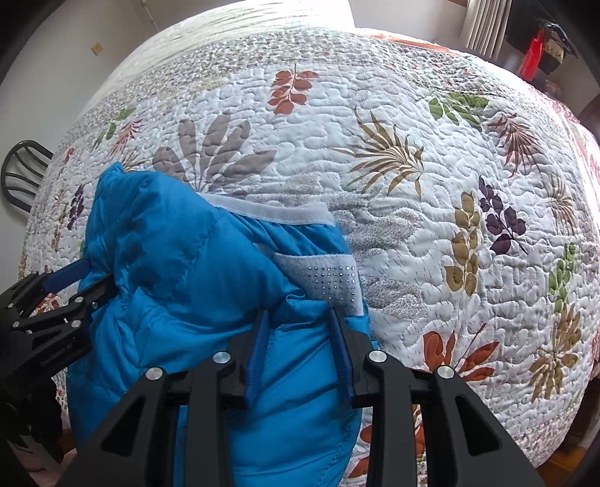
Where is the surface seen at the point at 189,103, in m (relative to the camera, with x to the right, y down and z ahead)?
(-0.152, -0.210, 0.241)

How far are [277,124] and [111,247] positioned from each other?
18.5 cm

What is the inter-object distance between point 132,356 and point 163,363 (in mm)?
25

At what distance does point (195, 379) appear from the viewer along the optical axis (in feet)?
0.199

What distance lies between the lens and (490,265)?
0.169 m

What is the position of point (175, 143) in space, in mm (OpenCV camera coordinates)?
(-147, -132, 220)

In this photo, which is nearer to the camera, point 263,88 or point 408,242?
point 408,242

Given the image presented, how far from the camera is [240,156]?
197 mm

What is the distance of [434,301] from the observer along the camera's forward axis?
0.495ft

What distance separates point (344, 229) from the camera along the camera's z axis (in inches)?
6.41

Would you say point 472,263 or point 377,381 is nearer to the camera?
point 377,381

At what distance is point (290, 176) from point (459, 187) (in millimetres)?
158

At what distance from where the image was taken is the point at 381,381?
0.063m

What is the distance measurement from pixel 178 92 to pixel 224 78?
84 mm

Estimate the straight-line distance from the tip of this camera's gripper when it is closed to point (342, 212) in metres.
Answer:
0.083

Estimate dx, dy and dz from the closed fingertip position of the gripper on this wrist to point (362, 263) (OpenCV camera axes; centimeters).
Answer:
(4.1, -3.1, 2.6)

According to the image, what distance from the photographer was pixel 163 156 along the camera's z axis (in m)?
0.217

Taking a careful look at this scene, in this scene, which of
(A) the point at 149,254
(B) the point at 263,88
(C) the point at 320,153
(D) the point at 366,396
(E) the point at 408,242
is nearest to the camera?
(D) the point at 366,396

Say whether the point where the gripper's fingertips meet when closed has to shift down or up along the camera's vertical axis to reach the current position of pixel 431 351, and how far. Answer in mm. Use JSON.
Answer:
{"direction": "down", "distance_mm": 41}

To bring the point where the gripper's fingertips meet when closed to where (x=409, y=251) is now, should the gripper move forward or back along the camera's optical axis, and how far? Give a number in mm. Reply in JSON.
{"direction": "forward", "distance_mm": 22}

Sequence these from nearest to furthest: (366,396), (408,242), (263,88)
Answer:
(366,396) < (408,242) < (263,88)

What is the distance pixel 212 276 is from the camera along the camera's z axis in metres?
0.107

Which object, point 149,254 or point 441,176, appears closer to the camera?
point 149,254

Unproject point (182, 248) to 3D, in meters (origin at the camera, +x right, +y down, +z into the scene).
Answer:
(-0.060, -0.003, 0.107)

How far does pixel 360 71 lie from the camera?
217 mm

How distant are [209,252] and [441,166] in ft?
0.684
